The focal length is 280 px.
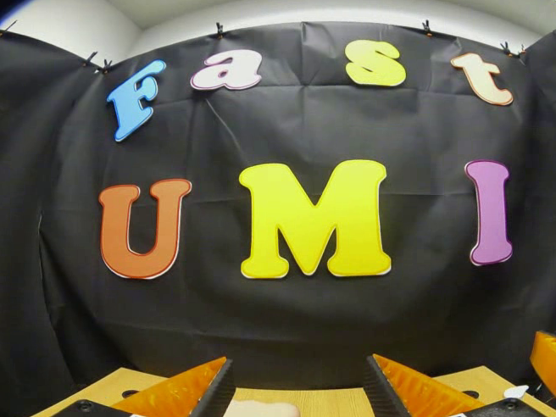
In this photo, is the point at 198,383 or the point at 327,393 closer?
the point at 198,383

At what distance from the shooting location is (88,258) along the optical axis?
563 millimetres

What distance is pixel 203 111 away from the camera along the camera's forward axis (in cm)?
60.0

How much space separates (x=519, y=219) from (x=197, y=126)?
82.0cm

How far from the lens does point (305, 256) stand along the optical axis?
508 millimetres

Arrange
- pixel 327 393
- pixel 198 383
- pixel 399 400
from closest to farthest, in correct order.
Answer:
pixel 399 400, pixel 198 383, pixel 327 393

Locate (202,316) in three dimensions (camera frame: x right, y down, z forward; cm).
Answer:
(-16.6, 25.1, 50.8)

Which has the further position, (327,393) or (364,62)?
(364,62)

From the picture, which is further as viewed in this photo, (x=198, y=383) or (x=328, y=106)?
(x=328, y=106)

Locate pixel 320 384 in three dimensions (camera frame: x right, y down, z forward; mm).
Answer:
(83, 425, 454)

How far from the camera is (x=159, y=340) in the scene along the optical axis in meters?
0.509

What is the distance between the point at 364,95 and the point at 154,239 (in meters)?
0.610

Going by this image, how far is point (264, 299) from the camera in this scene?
499 millimetres

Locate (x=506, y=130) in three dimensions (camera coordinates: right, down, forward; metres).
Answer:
(0.607, -0.281, 0.510)

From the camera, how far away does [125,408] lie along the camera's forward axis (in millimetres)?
59

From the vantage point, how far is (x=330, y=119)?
22.17 inches

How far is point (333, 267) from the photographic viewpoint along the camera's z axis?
497 mm

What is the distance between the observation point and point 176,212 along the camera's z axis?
55.5 centimetres

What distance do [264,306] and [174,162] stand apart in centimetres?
41.2

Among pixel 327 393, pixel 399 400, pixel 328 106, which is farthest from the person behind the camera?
pixel 328 106

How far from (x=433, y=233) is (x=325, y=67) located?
1.736 ft

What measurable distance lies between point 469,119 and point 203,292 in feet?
2.620

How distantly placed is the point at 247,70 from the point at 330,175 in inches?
15.48
